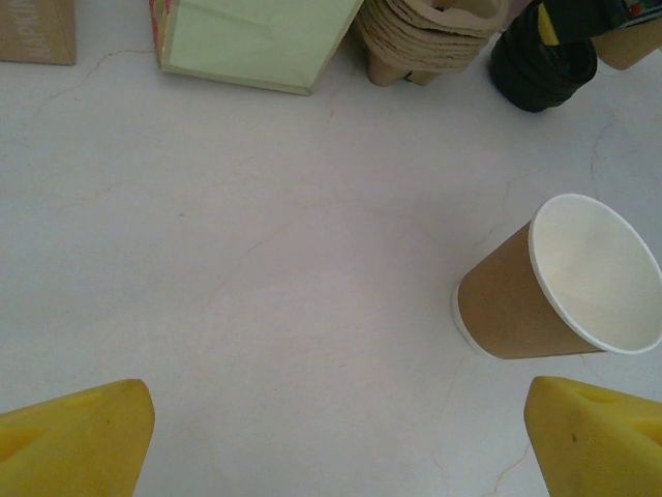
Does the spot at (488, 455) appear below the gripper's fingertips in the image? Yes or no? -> Yes.
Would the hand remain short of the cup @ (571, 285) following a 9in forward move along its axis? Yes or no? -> No.
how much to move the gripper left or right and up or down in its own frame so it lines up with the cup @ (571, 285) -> 14.9cm right, 6.0cm down.
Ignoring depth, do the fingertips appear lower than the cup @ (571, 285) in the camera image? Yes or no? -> Yes.
